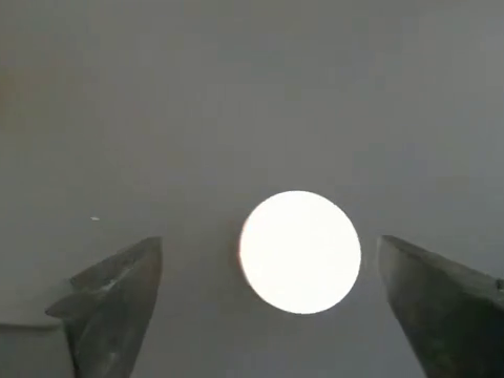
**Does a 20 millimeters opening suffice to grasp the white-capped orange medicine bottle at <298, 252> across its width? True or false?**
False

**How far off is the white-capped orange medicine bottle at <298, 252> from whoever took this picture (millimetres)? A rough figure will do.**
133 millimeters

